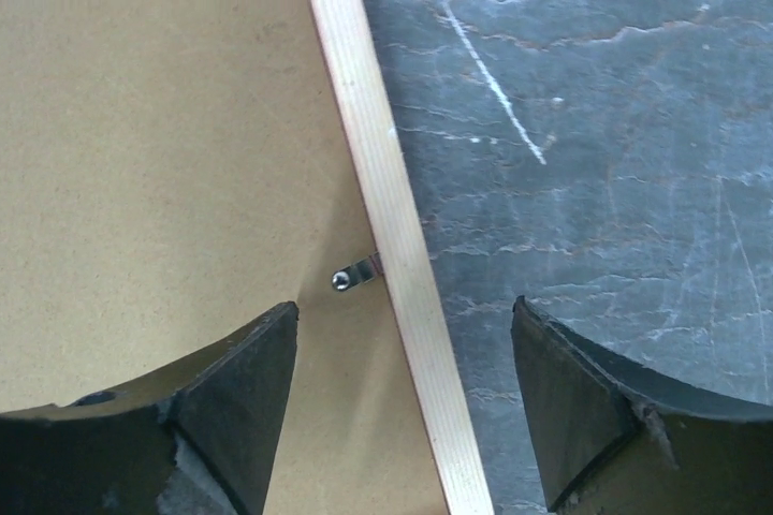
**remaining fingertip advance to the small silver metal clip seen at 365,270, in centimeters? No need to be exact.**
2 cm

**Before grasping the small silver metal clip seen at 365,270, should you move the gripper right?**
no

